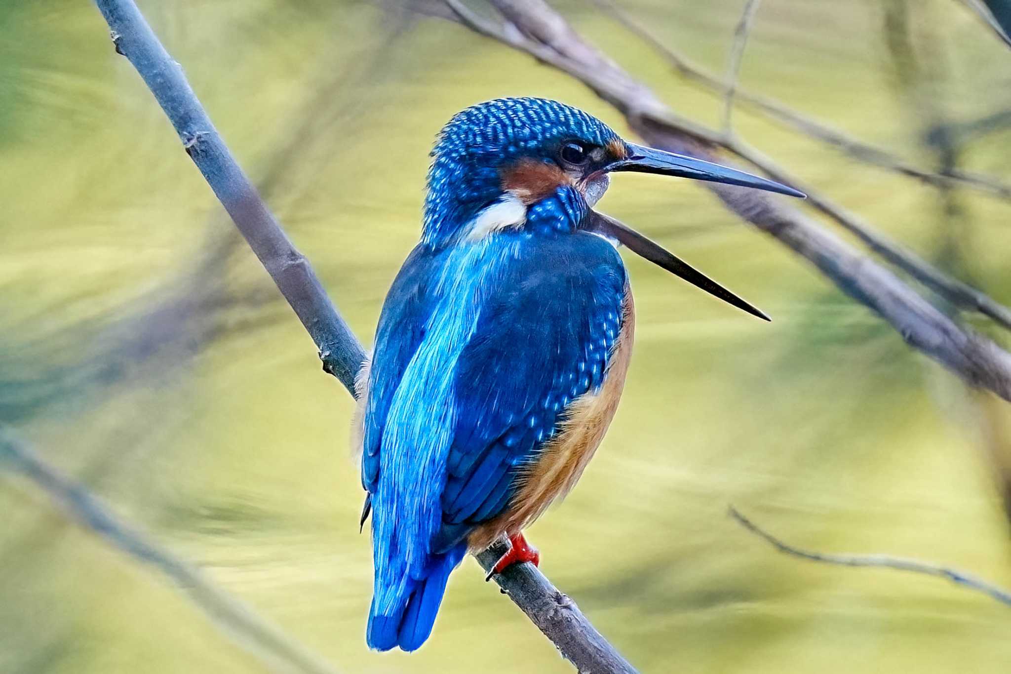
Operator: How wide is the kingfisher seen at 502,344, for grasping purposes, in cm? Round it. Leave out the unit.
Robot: 5
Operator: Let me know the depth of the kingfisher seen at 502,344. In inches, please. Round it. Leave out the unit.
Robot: 13
